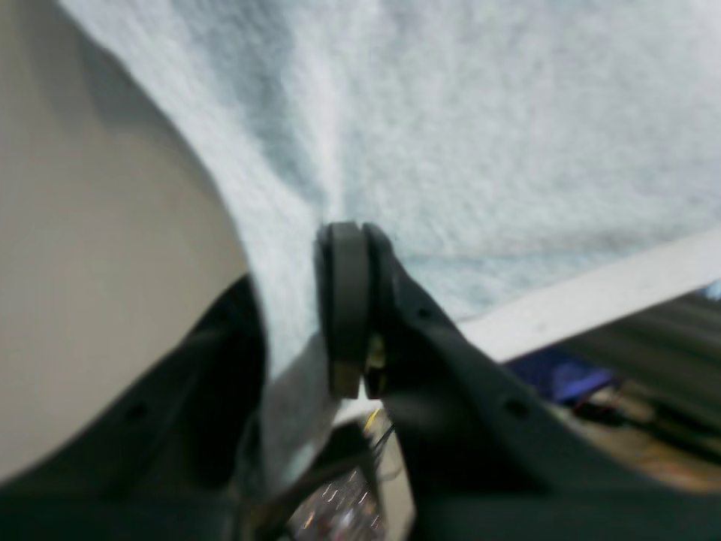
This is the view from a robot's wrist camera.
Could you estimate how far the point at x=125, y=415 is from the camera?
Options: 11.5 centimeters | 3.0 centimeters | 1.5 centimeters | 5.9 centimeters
5.9 centimeters
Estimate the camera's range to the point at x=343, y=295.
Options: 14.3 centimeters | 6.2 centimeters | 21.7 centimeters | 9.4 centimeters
9.4 centimeters
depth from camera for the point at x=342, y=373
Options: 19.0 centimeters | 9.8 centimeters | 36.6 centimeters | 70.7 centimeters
9.8 centimeters
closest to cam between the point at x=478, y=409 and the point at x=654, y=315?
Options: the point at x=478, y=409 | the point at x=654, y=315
the point at x=478, y=409
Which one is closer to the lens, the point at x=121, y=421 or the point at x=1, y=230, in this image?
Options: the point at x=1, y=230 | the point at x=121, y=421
the point at x=121, y=421
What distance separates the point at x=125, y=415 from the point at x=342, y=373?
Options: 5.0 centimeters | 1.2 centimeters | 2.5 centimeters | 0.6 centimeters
5.0 centimeters
